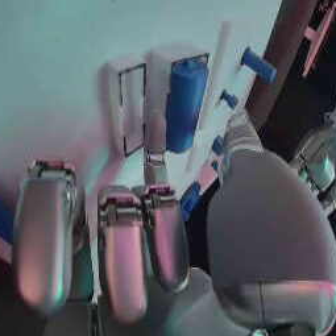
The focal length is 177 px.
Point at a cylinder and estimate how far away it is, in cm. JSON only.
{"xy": [186, 99], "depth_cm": 11.3}
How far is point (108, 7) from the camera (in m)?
0.068
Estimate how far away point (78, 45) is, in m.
0.068
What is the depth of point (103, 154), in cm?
11.8
